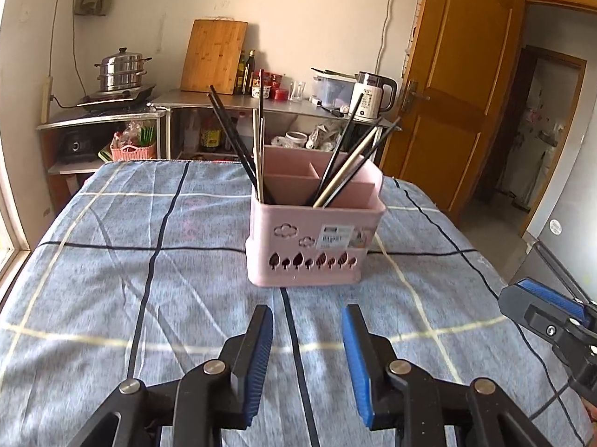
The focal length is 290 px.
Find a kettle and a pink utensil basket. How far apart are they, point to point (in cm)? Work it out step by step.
Kettle: at (368, 87), depth ≈ 117.5 cm
Pink utensil basket: at (296, 246), depth ≈ 31.5 cm
Gap in the image plane ≈ 77.1 cm
Depth gap = 117.5 - 31.5 = 86.0 cm
Distance = √(gap in the image plane² + depth gap²) = √(77.1² + 86.0²) = 115.5 cm
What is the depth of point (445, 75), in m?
1.261
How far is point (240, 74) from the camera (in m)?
1.359
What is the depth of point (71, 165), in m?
1.045
